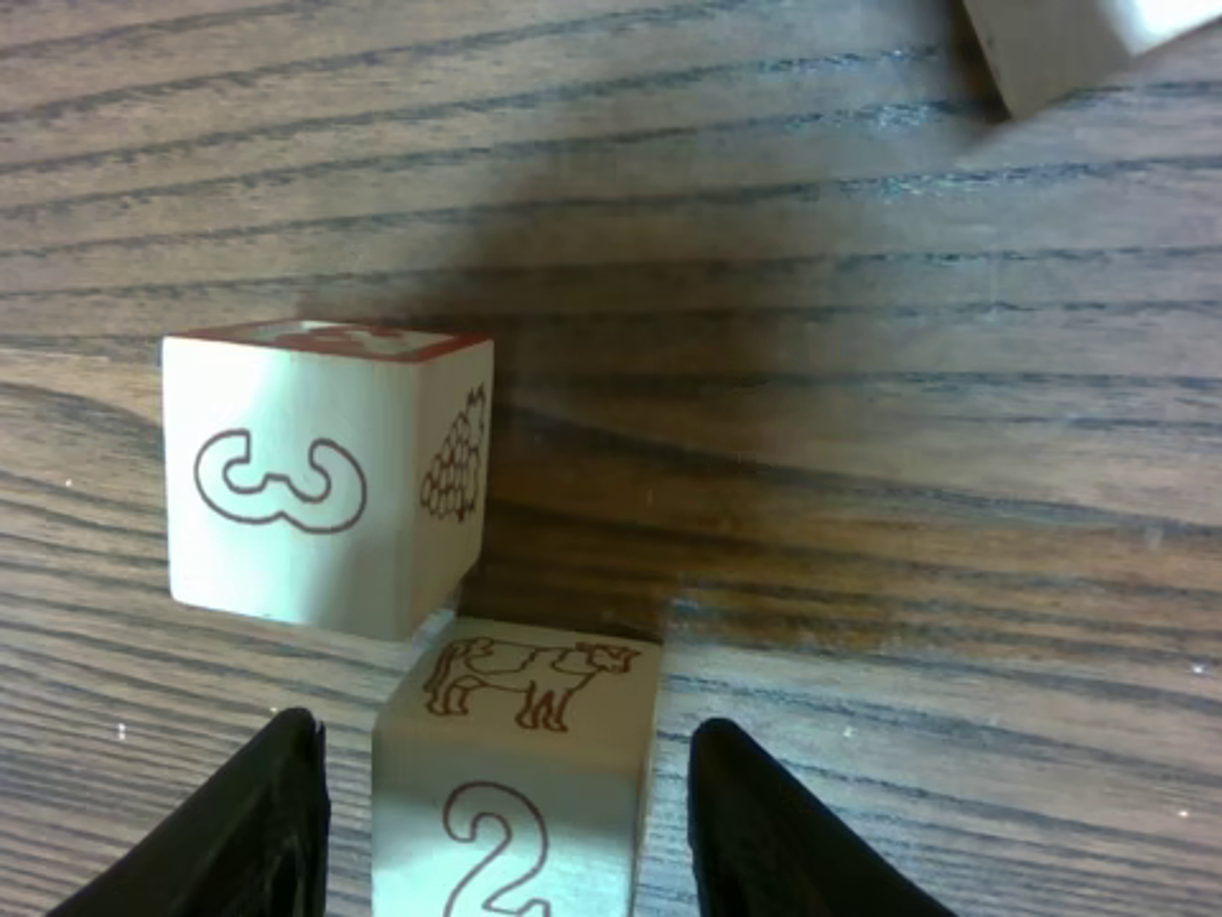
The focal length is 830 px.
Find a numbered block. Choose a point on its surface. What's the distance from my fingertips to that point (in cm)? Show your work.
Where the fingertips would meet: at (525, 758), depth ≈ 9.5 cm
Numbered block: at (515, 724), depth ≈ 9.3 cm
Ahead = object depth - fingertip depth = 9.3 - 9.5 = -0.2 cm
Right of the fingertips ≈ -0.1 cm
Down from the fingertips ≈ -0.5 cm
Straight-line distance = √(ahead² + right² + down²) = √((-0.2)² + (-0.1)² + (-0.5)²) = 0.5 cm
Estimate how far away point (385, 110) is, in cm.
10.7
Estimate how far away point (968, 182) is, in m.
0.094
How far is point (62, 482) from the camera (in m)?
0.132
